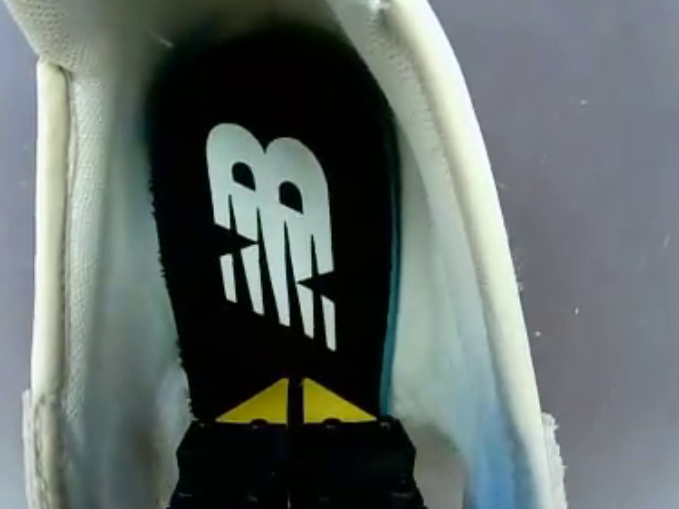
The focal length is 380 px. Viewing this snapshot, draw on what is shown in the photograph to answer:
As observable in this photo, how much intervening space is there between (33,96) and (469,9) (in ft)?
0.685

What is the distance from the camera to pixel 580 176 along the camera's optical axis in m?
0.128

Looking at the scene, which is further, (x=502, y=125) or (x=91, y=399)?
(x=502, y=125)

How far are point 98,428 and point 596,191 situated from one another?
178mm

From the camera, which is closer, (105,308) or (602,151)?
(105,308)

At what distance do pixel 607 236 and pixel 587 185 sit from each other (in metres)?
0.022

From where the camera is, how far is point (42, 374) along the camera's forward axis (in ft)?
0.161

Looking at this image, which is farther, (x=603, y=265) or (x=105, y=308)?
(x=603, y=265)

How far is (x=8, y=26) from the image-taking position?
0.132 meters

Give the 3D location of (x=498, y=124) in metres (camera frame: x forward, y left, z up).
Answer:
(0.129, -0.061, 0.047)

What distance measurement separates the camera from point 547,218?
13.0cm

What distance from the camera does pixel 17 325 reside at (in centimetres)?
14.0

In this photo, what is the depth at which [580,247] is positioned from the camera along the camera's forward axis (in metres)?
0.130

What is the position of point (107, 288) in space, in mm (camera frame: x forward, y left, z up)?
(67, 46, -7)

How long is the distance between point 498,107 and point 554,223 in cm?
4.8

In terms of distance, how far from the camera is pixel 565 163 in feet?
0.421

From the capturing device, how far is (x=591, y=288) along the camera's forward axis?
130 mm

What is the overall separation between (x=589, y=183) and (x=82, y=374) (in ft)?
0.564

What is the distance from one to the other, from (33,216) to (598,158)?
0.251 metres

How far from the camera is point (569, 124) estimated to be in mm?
127

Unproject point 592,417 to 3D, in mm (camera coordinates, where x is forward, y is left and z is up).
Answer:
(133, -115, -73)
